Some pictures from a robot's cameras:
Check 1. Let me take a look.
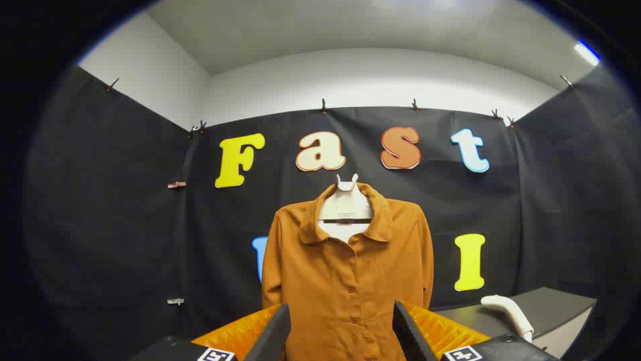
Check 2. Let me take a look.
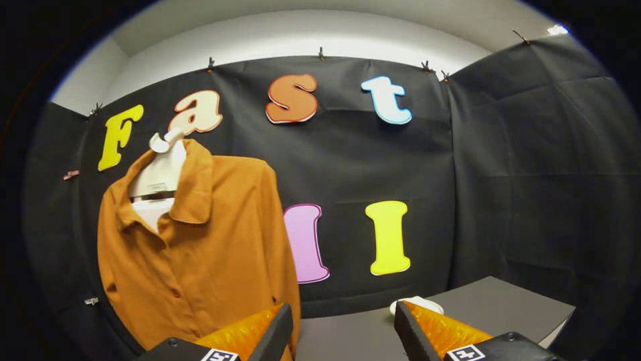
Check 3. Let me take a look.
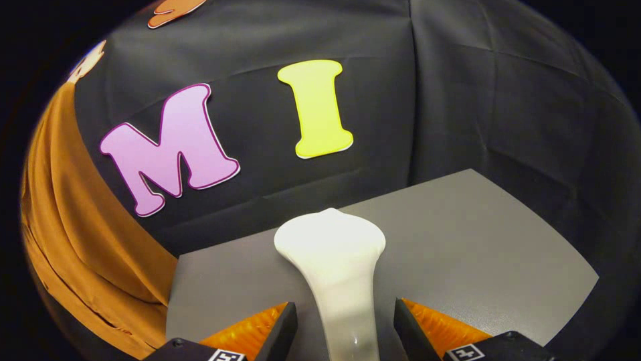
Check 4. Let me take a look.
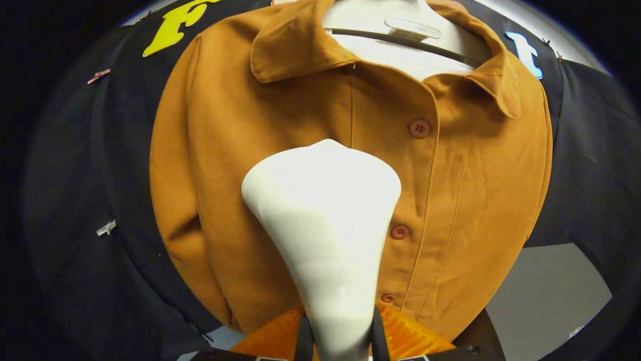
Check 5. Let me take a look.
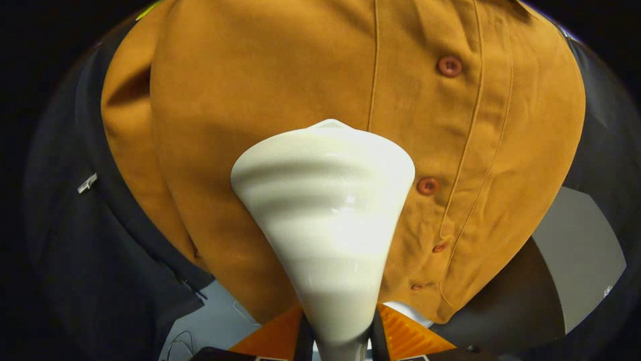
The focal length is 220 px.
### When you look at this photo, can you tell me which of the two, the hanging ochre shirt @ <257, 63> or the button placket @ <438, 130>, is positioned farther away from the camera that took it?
the button placket

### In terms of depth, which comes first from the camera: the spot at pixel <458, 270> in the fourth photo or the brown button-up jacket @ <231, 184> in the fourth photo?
the brown button-up jacket @ <231, 184> in the fourth photo

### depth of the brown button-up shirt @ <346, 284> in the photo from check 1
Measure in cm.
44.5 cm

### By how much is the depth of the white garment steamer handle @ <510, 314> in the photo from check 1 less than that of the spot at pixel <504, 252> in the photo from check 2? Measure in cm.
34.0 cm

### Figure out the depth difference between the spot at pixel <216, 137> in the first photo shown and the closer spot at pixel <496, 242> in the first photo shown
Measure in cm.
32.6 cm

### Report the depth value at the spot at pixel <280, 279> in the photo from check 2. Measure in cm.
30.6 cm

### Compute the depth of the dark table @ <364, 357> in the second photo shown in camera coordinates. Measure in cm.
23.6 cm

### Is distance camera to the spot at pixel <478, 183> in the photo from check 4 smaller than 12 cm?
no

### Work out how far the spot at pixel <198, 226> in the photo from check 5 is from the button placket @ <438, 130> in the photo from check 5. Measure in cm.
16.8 cm

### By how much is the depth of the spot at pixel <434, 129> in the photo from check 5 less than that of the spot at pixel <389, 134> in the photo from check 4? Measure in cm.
3.0 cm

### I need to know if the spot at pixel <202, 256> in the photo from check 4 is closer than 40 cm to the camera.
yes

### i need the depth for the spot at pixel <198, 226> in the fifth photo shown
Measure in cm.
13.0 cm

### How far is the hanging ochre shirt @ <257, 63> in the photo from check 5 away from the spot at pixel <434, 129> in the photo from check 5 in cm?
10.5 cm

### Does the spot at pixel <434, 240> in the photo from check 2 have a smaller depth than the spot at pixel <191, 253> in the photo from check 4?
no

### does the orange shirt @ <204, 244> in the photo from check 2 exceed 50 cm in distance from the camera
no

